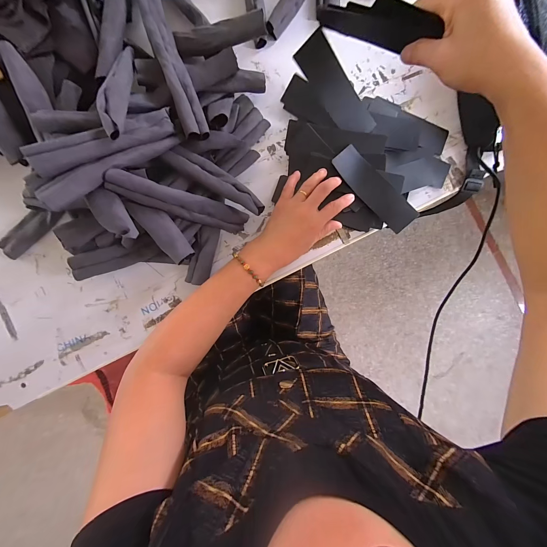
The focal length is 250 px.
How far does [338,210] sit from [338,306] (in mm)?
872

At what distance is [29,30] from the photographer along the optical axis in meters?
0.353

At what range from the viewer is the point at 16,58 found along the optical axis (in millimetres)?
339

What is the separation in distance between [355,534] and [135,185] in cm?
39.3

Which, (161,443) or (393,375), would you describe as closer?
(161,443)

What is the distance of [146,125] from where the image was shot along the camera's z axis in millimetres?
336

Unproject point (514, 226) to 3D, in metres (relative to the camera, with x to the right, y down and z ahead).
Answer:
(0.265, -0.052, 0.280)

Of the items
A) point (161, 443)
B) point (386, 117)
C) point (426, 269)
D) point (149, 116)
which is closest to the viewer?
point (161, 443)

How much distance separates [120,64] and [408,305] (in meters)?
1.243

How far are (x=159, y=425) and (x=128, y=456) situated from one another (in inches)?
1.39

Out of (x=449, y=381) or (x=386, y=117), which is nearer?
(x=386, y=117)

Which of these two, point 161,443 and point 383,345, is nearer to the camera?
point 161,443

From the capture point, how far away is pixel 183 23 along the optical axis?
405 millimetres

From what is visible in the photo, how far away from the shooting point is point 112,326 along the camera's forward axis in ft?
1.312

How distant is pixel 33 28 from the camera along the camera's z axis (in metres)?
0.354

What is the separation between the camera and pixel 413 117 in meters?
0.400

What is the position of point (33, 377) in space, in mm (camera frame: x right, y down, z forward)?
(-378, 163, 400)

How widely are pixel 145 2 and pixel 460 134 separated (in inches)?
20.50

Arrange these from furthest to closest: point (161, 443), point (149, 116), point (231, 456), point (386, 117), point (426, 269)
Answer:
point (426, 269)
point (386, 117)
point (149, 116)
point (161, 443)
point (231, 456)

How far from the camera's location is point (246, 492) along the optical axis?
19.9 centimetres

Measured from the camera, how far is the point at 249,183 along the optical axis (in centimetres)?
40.7

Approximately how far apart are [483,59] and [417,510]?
38.0 cm

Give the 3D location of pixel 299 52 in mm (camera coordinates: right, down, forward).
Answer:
(34, -285, 328)
